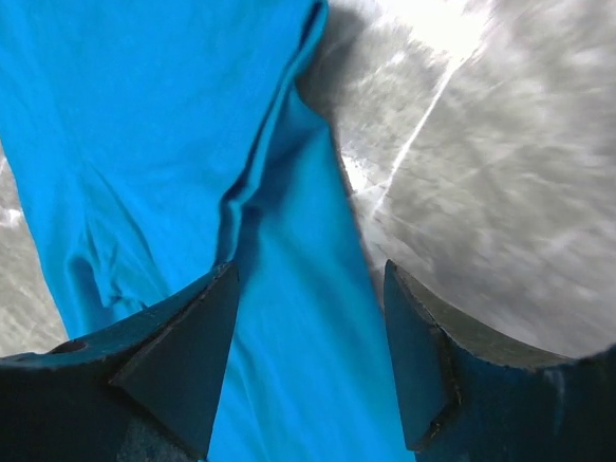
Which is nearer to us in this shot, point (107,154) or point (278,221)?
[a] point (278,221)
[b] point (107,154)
a
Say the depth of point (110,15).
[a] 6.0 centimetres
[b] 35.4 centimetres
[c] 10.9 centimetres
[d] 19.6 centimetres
d
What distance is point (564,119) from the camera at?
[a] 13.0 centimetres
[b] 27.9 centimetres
a
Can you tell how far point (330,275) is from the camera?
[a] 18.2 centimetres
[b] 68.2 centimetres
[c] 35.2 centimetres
a
